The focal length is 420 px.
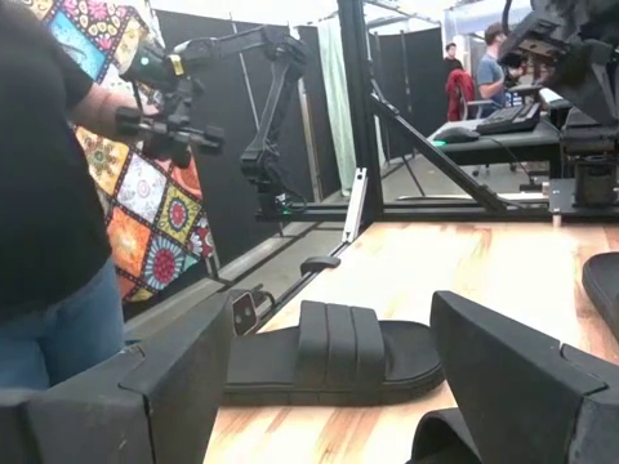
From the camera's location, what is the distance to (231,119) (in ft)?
9.562

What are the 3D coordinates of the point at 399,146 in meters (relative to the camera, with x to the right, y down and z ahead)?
(0.164, -0.158, 0.777)

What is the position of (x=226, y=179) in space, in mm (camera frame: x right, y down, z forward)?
(-586, -366, 2920)

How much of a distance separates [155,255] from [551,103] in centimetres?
216.2

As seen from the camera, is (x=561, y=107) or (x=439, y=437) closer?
(x=439, y=437)

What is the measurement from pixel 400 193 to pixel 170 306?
6.762 ft

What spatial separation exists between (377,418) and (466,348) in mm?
279

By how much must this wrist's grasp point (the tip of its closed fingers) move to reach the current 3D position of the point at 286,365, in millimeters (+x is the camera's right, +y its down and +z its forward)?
(-28, 106, 281)

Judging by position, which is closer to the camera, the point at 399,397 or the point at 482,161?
the point at 399,397

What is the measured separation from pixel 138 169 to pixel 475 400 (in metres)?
2.591

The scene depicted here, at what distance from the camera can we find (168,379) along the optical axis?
6.3cm

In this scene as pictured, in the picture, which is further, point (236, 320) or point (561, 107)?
point (561, 107)

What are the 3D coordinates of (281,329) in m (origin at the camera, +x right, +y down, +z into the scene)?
(-0.030, 0.104, 0.447)

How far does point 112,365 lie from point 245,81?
3171mm

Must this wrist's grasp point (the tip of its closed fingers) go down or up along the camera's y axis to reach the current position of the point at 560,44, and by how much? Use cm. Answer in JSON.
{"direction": "up", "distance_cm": 20.5}

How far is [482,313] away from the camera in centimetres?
9.1

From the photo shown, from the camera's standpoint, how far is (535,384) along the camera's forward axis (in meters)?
0.069

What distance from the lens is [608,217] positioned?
637 mm

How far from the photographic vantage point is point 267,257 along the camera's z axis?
3198mm

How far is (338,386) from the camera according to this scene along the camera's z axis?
14.15 inches

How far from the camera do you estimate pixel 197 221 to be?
9.080 ft

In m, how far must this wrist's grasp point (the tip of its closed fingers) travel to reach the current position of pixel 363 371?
0.269

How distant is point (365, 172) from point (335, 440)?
54.5cm

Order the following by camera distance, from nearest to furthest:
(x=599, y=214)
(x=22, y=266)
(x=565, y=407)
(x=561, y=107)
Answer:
(x=565, y=407) < (x=22, y=266) < (x=599, y=214) < (x=561, y=107)

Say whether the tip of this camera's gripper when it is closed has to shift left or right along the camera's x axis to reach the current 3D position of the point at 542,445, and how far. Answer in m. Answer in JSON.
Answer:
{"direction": "right", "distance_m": 0.031}

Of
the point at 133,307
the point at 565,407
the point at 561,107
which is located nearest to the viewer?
the point at 565,407

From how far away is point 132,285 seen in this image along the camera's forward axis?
2373 mm
